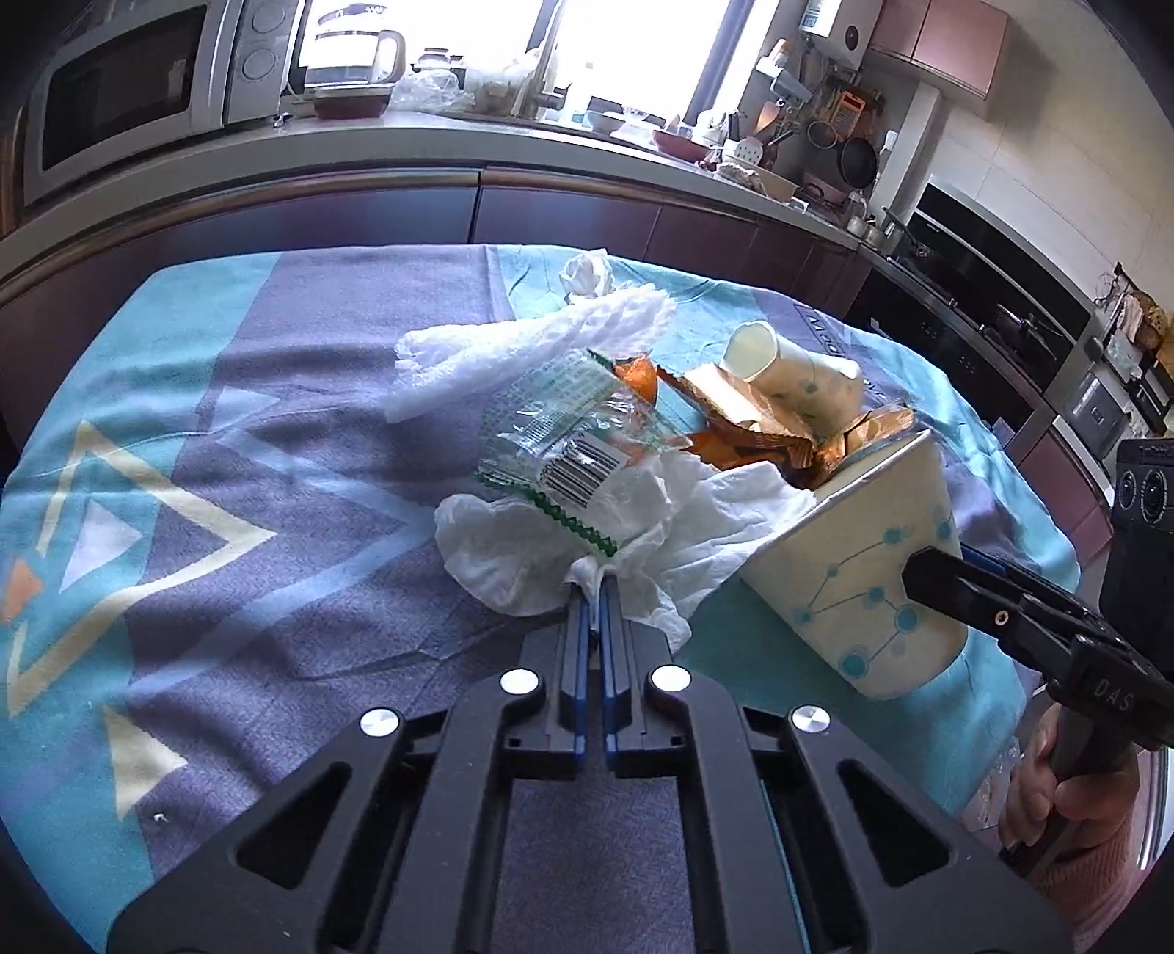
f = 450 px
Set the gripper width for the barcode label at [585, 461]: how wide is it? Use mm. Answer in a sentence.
The span of the barcode label at [585, 461] from edge to edge is 15 millimeters.
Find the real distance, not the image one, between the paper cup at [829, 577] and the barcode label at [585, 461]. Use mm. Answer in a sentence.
Between the paper cup at [829, 577] and the barcode label at [585, 461], the distance is 90 millimeters.
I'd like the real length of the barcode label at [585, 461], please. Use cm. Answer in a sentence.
The estimated length of the barcode label at [585, 461] is 2.2 centimeters.
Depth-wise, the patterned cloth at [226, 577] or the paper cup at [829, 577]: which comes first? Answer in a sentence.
Depth-wise, of the patterned cloth at [226, 577] and the paper cup at [829, 577], the nearer is the patterned cloth.
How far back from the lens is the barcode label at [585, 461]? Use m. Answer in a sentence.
In camera coordinates, the barcode label at [585, 461] has a depth of 0.131 meters.
